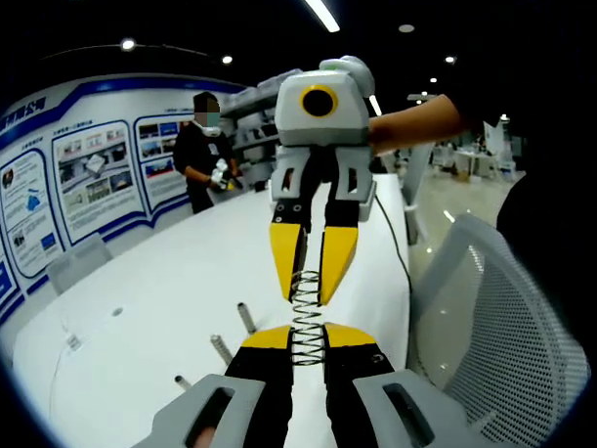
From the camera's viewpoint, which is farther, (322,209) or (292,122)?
(322,209)

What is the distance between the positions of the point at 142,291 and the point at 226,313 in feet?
1.038

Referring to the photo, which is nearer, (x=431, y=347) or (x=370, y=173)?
(x=370, y=173)

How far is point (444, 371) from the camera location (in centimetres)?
15.4

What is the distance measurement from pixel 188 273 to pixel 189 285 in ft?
0.229

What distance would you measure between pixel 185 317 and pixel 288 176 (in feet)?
1.159

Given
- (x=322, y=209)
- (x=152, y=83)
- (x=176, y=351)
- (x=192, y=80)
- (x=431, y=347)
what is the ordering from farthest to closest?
1. (x=192, y=80)
2. (x=152, y=83)
3. (x=322, y=209)
4. (x=176, y=351)
5. (x=431, y=347)

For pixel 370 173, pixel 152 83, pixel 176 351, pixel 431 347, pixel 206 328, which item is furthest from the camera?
pixel 152 83

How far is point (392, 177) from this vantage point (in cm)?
130.0

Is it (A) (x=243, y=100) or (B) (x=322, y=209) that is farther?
(A) (x=243, y=100)

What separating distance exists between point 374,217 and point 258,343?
64.5cm

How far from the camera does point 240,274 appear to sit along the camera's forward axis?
0.466m

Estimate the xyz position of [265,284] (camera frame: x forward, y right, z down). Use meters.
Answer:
(0.415, -0.069, 0.125)

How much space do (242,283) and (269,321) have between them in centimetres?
14.2

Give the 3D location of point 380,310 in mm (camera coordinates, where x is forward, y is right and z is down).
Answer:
(288, 129, 136)

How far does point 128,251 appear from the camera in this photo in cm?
78.2

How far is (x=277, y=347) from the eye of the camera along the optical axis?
82 millimetres

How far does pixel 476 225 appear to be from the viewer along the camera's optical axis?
19.2 centimetres

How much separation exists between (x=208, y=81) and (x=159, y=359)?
11.044 feet

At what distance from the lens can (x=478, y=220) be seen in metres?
0.195

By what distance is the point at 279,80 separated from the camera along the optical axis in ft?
6.646

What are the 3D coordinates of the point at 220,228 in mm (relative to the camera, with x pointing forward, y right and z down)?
(845, -335, 18)

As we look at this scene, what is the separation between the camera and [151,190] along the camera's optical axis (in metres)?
1.851
